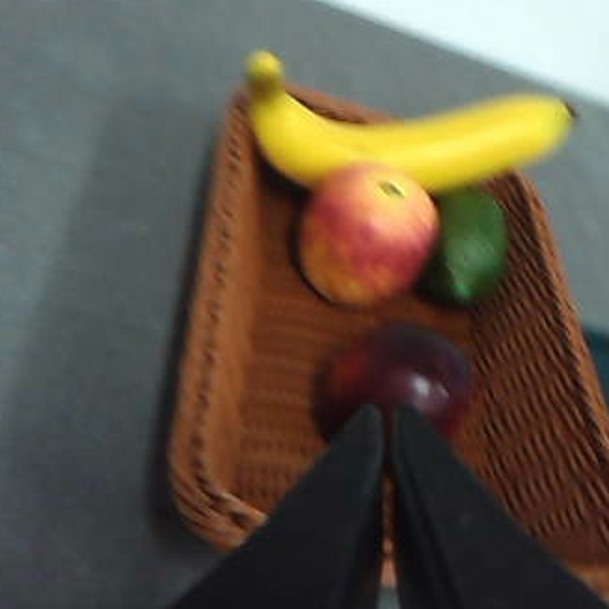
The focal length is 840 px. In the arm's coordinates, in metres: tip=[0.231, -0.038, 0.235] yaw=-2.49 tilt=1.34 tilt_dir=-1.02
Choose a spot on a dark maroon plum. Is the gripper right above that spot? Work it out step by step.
Dark maroon plum: at (401, 364)
Spot straight below the gripper: below the image
Error right in the image ≈ 0.062 m
Error up in the image ≈ 0.173 m
Image right, in the arm's axes = (cos(yaw), sin(yaw)) = (cos(-2.49), sin(-2.49)) = (-0.795, -0.606)
Image up, in the arm's axes = (-sin(yaw), cos(yaw)) = (0.606, -0.795)
Move = error right * image right + error up * image up = 0.062 * (-0.795, -0.606) + 0.173 * (0.606, -0.795) = (0.056, -0.175) m
New position = tip + move = (0.231, -0.038) + (0.056, -0.175) = (0.287, -0.213) m
Distance to move = sqrt(0.056^2 + (-0.175)^2) = 0.184 m
Lined up (within 0.02 m)? 0.184 >= 0.02, so no
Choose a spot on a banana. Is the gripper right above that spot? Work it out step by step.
Banana: at (462, 146)
Spot straight below the gripper: below the image
Error right in the image ≈ 0.090 m
Error up in the image ≈ 0.331 m
Image right, in the arm's axes = (cos(yaw), sin(yaw)) = (cos(-2.49), sin(-2.49)) = (-0.795, -0.606)
Image up, in the arm's axes = (-sin(yaw), cos(yaw)) = (0.606, -0.795)
Move = error right * image right + error up * image up = 0.090 * (-0.795, -0.606) + 0.331 * (0.606, -0.795) = (0.129, -0.318) m
New position = tip + move = (0.231, -0.038) + (0.129, -0.318) = (0.360, -0.356) m
Distance to move = sqrt(0.129^2 + (-0.318)^2) = 0.343 m
Lined up (within 0.02 m)? 0.343 >= 0.02, so no
